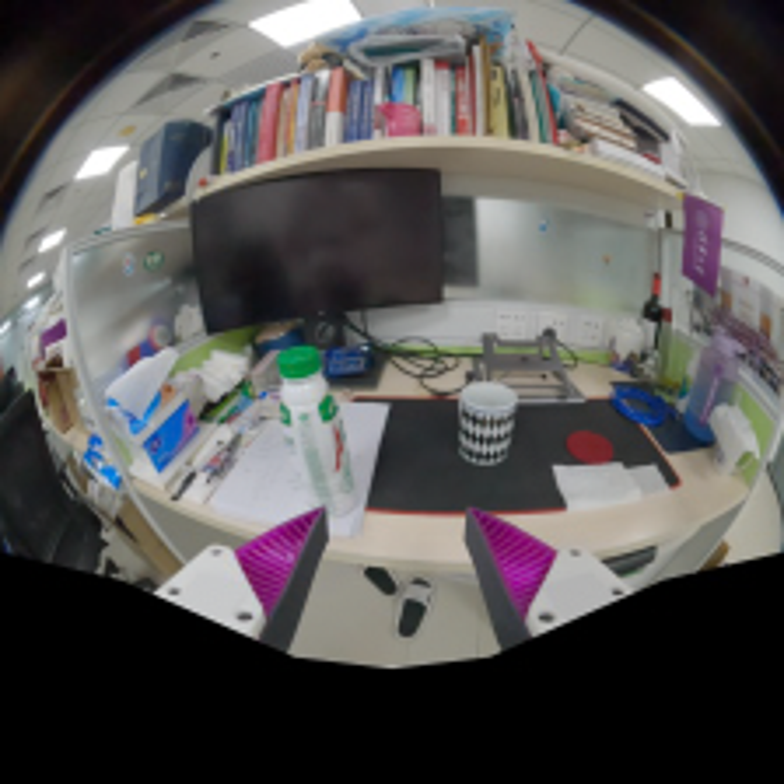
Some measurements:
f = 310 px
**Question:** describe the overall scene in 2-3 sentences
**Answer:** A cluttered office desk seen through a fisheye lens, with a two-jaw gripper at the bottom of the view. A dark monitor sits at the back under a shelf packed with books, and a bottle, a mug, papers, a tissue box and cables are spread over the desk. Ceiling lights and other parts of the office show around the edges.

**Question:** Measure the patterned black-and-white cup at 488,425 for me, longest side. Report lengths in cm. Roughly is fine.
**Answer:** 12 cm

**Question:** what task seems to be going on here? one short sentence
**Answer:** The open gripper seems to be approaching items on the desk, perhaps to pick up the bottle or the mug.

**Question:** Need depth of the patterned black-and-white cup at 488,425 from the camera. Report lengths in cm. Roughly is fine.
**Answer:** 38 cm

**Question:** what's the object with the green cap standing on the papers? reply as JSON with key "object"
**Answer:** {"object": "bottle"}

